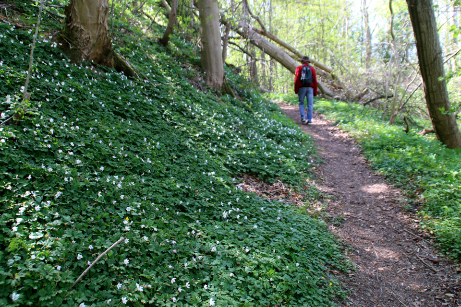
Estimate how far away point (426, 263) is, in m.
3.389
